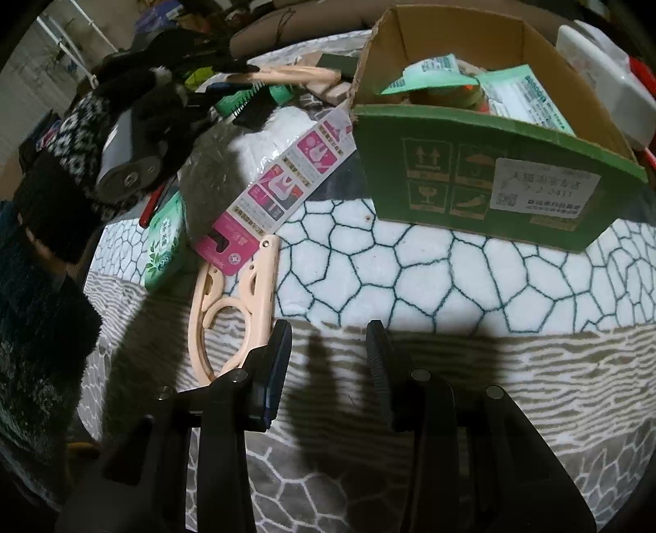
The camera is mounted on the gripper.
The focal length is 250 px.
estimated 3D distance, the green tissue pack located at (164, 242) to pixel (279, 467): 9.6 in
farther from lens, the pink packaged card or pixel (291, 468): The pink packaged card
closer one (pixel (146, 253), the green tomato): Green tomato not visible
